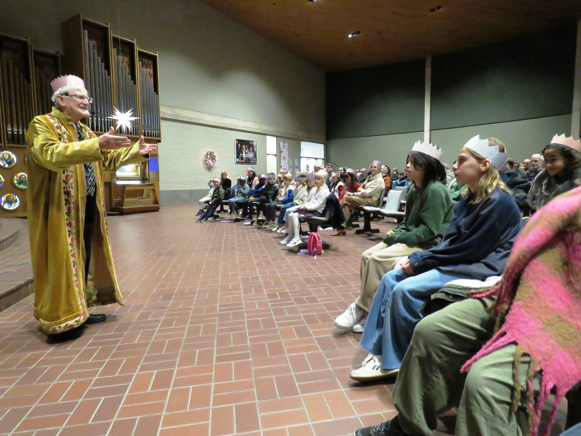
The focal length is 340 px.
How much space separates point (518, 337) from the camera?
1121mm

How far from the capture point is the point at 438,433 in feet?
5.40

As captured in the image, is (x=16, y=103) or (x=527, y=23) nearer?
(x=16, y=103)

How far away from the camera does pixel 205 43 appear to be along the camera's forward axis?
567 inches

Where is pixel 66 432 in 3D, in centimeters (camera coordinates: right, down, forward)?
(-110, 105, 167)

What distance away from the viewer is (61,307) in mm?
2572

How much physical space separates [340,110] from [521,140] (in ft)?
32.6

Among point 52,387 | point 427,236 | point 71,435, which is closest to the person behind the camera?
point 71,435

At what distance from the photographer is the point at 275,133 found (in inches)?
728

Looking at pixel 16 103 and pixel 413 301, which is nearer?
pixel 413 301

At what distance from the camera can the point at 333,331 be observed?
2.73 metres

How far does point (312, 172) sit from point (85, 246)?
464cm

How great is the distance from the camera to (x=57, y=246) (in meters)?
2.56

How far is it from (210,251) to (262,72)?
13996mm

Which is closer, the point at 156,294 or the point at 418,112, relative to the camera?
the point at 156,294

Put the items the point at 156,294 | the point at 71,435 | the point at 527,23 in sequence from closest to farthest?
1. the point at 71,435
2. the point at 156,294
3. the point at 527,23

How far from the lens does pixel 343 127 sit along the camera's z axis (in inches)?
843

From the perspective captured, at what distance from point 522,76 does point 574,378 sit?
1835 centimetres

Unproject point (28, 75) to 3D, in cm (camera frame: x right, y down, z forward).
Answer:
(-672, -364, 873)

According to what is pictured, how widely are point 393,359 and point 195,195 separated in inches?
541

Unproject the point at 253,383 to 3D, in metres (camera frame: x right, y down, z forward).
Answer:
(-0.22, 0.99, 2.05)

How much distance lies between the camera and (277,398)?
1.91 metres

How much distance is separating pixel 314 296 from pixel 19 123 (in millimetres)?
9178
